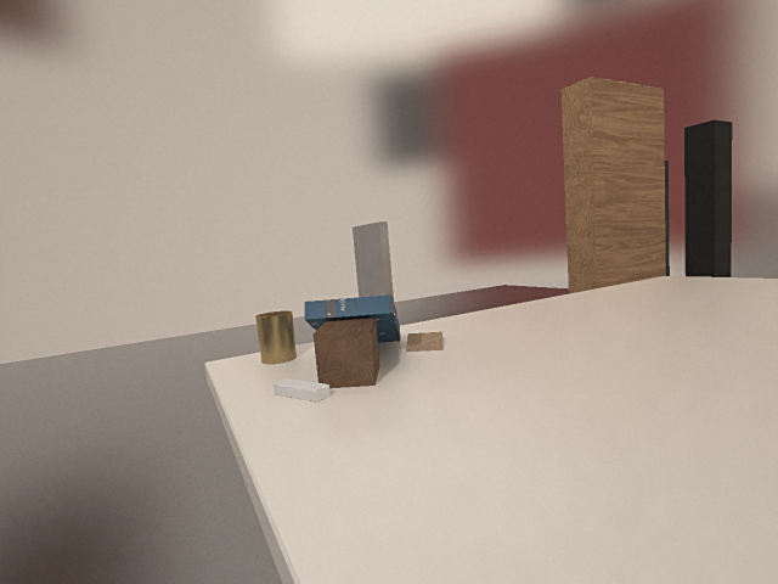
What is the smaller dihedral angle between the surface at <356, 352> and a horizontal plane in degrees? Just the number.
90
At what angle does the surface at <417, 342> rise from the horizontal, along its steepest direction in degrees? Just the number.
15
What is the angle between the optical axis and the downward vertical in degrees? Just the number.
84
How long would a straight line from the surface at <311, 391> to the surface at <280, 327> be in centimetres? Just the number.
18.4
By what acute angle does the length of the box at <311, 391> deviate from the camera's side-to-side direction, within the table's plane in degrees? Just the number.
33
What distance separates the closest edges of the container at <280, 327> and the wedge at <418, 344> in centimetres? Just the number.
16.2
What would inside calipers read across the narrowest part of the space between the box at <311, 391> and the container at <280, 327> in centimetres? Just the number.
12.2
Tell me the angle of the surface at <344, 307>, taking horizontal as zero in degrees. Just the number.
65
